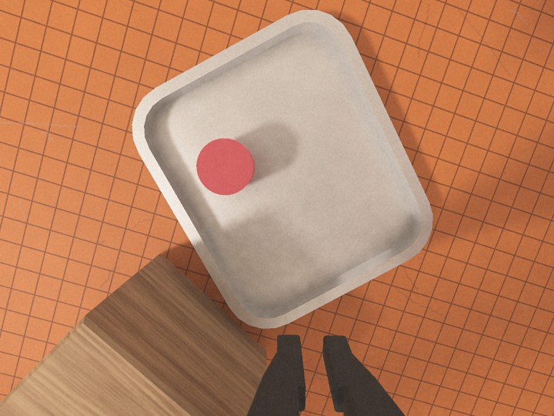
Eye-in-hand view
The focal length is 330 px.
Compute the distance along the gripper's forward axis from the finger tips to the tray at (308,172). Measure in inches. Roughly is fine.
approximately 2 in
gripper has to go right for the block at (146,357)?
no
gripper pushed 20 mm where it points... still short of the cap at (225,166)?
yes
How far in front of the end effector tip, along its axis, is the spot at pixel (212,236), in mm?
approximately 57 mm
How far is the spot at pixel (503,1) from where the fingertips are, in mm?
approximately 170 mm
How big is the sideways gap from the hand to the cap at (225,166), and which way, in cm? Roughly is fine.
3 cm left
